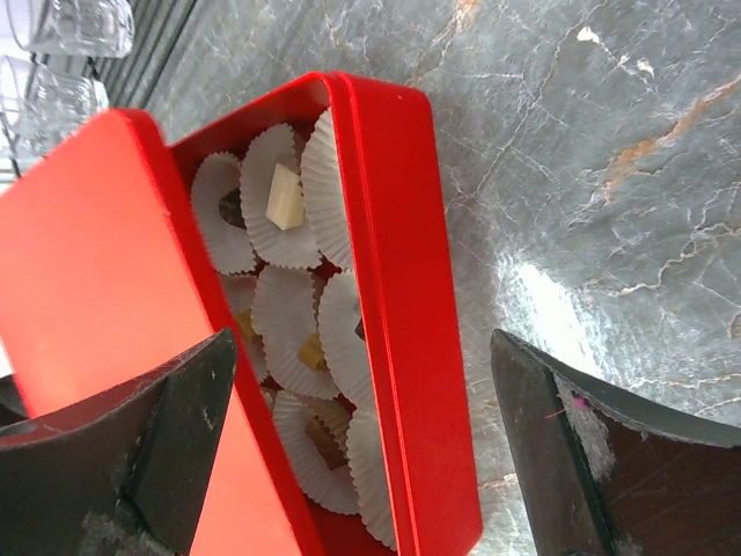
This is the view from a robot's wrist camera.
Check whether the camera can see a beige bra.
no

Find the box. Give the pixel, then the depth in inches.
(404, 289), 8 inches

